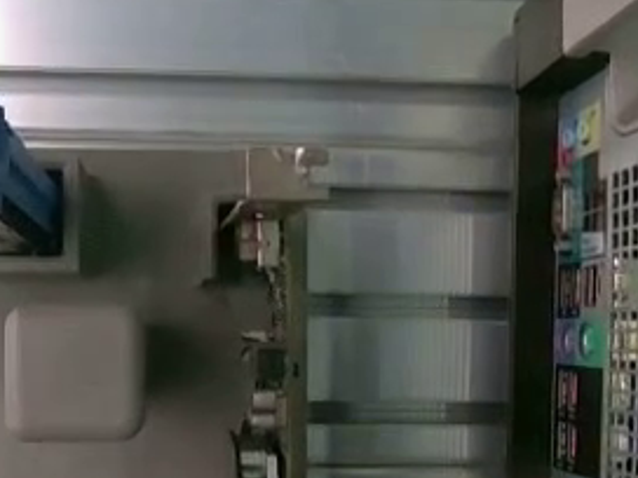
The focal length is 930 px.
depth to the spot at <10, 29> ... 33.8 centimetres.
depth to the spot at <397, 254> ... 34.9 centimetres.
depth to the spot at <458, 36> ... 36.1 centimetres.
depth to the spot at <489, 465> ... 34.6 centimetres.
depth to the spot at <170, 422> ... 32.5 centimetres.
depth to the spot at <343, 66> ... 35.3 centimetres.
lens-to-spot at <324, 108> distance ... 35.1 centimetres.
